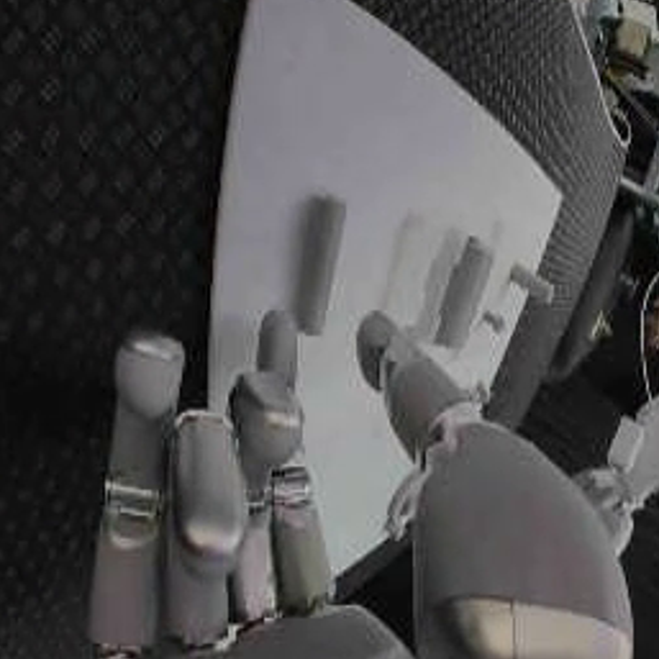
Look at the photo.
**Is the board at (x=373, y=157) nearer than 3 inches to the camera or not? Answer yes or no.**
no

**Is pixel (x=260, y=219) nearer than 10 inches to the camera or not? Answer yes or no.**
yes

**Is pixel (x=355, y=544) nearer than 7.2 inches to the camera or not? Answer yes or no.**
no

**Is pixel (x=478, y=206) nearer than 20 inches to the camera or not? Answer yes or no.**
yes

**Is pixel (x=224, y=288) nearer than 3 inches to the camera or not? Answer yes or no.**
no

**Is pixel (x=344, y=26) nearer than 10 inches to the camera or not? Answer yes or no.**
yes

